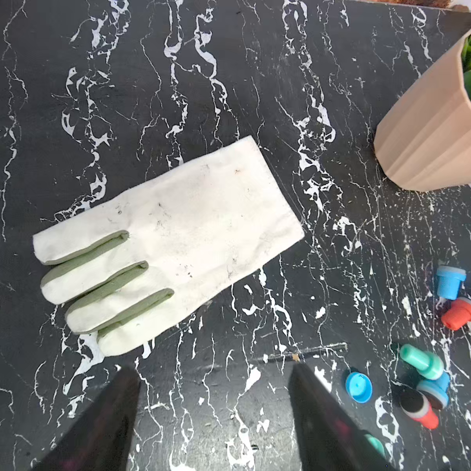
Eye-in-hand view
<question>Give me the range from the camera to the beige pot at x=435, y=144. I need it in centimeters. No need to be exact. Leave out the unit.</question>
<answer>26</answer>
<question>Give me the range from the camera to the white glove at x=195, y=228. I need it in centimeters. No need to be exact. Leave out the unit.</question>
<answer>28</answer>
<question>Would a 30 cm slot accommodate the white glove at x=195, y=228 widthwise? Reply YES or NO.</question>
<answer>YES</answer>
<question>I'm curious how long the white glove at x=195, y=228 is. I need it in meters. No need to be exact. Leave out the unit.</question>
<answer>0.25</answer>
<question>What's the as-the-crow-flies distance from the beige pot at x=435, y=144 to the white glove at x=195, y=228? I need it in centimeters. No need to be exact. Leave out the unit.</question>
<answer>25</answer>
